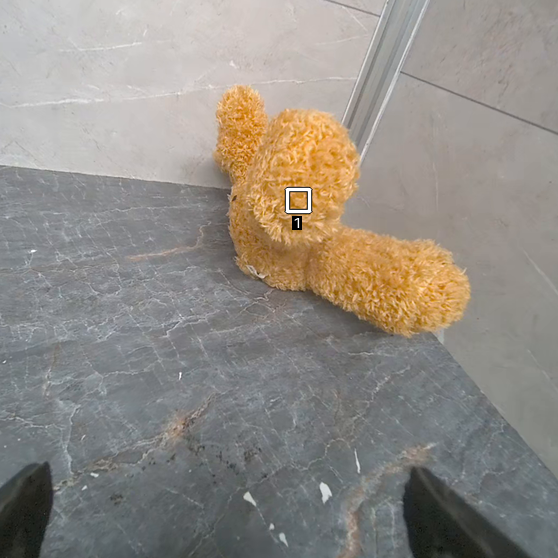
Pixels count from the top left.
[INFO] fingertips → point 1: 15.0 centimeters
